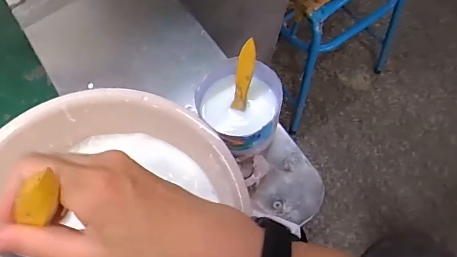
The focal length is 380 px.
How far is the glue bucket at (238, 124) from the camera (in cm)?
49.9
